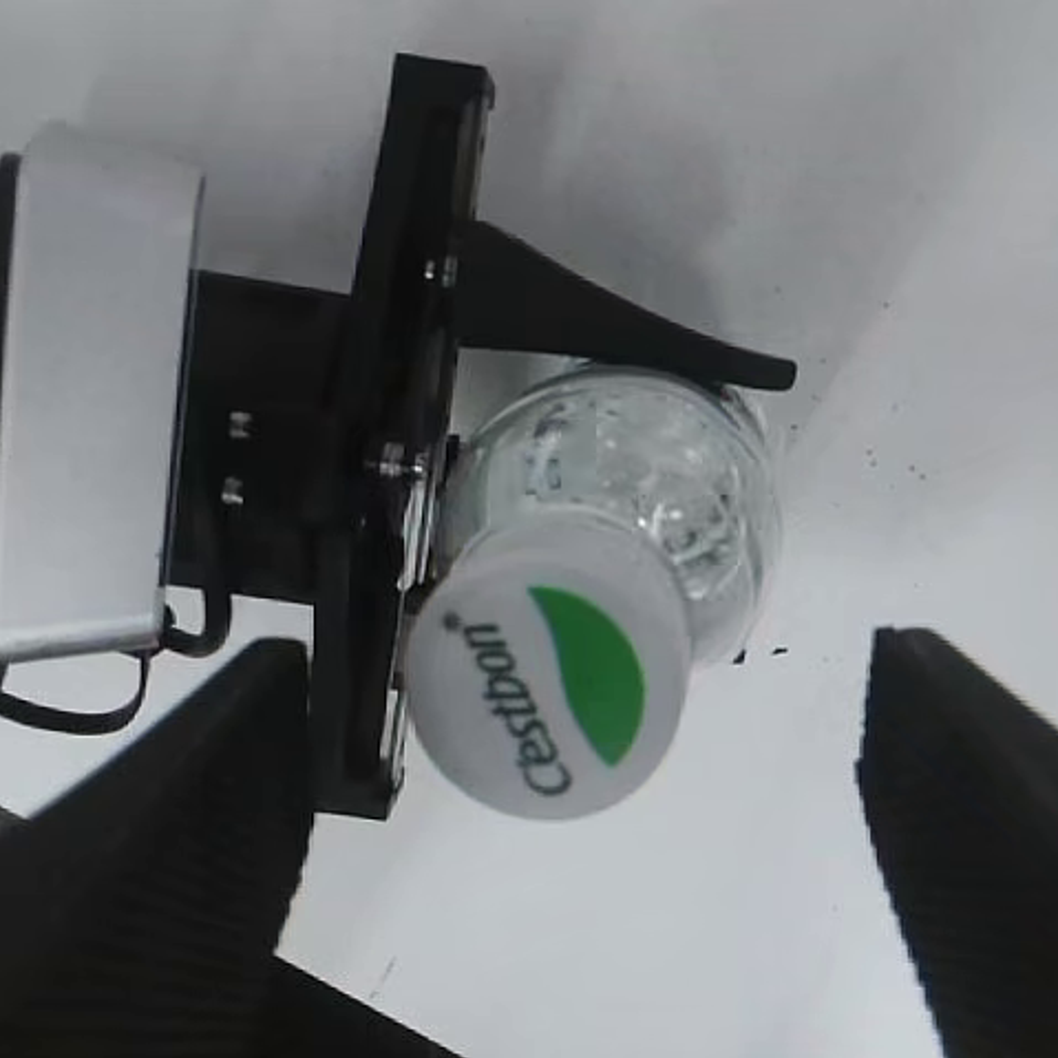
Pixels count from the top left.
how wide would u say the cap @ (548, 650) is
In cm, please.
about 3.2 centimetres
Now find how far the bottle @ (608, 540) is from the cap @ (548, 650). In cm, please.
about 1.6 centimetres
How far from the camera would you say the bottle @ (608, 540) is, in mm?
about 127 millimetres
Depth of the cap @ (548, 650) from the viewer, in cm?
about 11.9 centimetres
